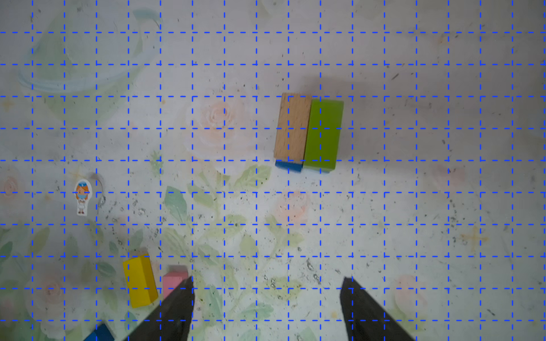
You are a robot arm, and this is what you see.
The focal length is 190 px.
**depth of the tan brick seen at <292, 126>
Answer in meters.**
0.184

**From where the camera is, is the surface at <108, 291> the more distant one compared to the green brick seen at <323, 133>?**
yes

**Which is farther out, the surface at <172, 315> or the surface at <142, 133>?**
surface at <142, 133>

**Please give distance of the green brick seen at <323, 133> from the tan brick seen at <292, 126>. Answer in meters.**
0.030

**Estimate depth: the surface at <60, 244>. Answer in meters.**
0.299

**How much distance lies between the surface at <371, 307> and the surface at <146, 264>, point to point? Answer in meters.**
0.291

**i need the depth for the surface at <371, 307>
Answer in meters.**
0.072

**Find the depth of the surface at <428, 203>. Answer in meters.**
0.216

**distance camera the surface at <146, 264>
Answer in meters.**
0.265

